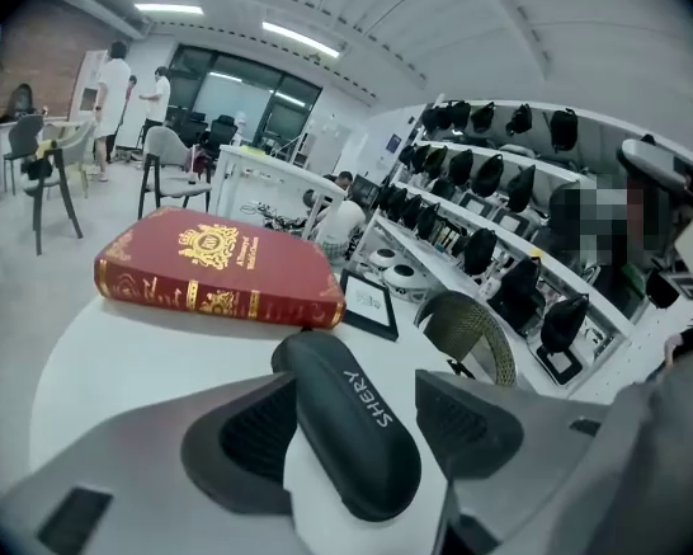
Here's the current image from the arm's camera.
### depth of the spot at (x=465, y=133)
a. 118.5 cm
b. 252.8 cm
a

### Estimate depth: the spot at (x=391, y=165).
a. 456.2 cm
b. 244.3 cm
a

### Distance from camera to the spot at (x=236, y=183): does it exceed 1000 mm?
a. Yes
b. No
a

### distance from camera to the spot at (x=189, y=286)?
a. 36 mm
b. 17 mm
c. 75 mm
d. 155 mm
d

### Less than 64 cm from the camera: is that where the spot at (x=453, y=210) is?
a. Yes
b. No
b

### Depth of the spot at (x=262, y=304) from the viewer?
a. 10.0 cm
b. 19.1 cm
b

